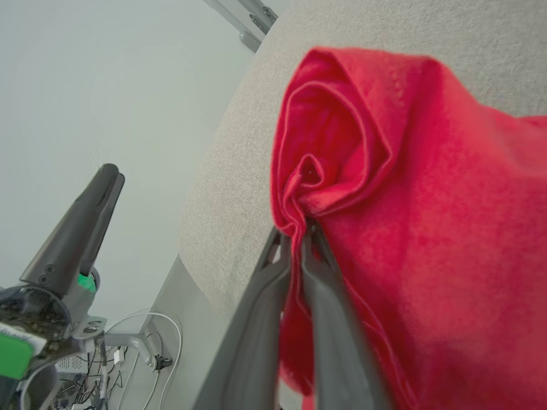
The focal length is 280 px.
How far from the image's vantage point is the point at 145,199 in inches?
34.51

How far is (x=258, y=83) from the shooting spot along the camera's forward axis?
38.7 cm

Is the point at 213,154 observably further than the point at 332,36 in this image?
Yes

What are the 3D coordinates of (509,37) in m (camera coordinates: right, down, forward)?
(0.139, -0.099, 0.152)

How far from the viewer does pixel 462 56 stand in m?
0.17

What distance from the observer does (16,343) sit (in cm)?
13.9

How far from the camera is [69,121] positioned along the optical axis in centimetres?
69.2

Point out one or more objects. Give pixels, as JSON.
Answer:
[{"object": "garment", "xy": [462, 228]}]

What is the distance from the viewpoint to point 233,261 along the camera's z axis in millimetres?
288

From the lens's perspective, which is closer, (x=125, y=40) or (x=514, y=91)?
(x=514, y=91)

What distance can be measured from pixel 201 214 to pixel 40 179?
57.7 centimetres

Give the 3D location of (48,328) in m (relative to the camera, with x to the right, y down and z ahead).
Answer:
(-0.125, 0.069, 0.157)

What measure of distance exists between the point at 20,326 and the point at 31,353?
1.6cm

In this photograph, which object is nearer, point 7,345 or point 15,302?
point 7,345

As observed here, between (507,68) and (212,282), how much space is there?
302 millimetres

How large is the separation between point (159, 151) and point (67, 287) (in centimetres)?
79.3

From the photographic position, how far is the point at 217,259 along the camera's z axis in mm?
311

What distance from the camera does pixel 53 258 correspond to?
162mm
